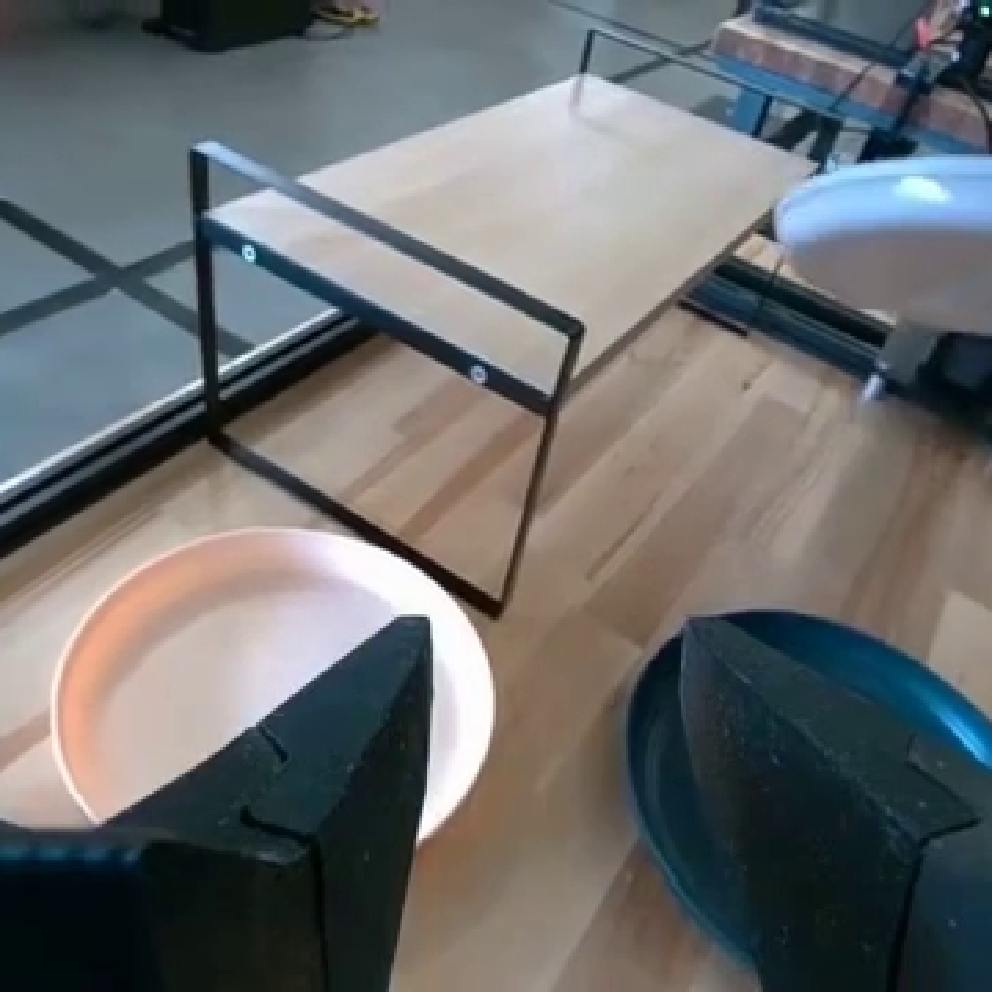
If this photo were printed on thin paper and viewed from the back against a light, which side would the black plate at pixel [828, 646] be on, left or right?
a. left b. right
a
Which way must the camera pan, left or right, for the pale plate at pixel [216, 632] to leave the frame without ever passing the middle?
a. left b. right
b
